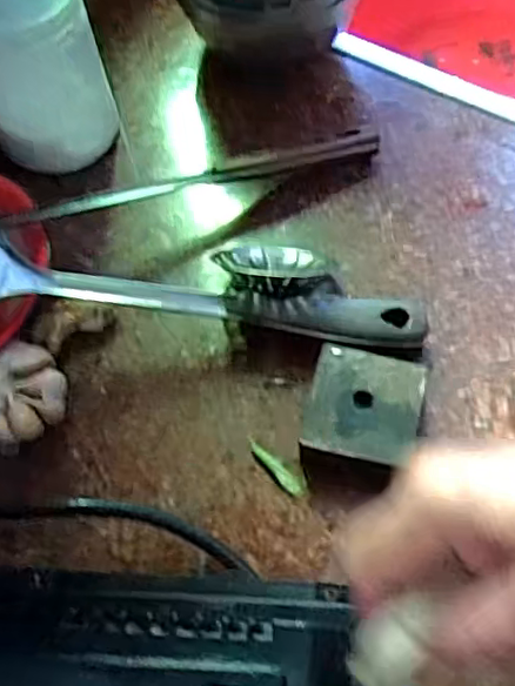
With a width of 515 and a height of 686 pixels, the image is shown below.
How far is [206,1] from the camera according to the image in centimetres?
45.8

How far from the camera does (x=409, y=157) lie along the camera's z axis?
0.490 metres

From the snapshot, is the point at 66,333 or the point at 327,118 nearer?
the point at 66,333

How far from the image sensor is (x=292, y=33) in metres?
0.476

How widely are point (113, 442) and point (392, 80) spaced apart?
12.86 inches

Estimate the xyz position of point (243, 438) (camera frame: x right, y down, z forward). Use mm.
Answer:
(-7, 52, 409)

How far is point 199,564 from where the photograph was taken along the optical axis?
379 millimetres

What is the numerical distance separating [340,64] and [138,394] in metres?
0.287

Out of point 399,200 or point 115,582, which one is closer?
point 115,582

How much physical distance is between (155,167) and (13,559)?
0.264 meters

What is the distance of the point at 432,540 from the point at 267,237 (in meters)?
0.265

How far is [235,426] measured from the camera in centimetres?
41.2

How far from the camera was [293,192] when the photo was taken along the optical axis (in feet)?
1.596

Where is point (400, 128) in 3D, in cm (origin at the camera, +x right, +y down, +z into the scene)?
(10.1, -15.2, 50.2)

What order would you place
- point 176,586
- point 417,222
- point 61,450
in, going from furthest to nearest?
point 417,222, point 61,450, point 176,586

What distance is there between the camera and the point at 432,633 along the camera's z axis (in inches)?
9.91

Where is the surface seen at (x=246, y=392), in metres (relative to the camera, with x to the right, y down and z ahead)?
(-0.006, 0.028, 0.421)

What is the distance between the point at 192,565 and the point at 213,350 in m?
0.122

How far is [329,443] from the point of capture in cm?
37.5

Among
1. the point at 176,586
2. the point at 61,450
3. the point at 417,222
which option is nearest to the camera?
the point at 176,586

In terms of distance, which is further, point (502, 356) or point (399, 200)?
point (399, 200)

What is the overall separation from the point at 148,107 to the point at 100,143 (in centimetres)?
4.8

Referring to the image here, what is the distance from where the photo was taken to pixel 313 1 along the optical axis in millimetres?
453
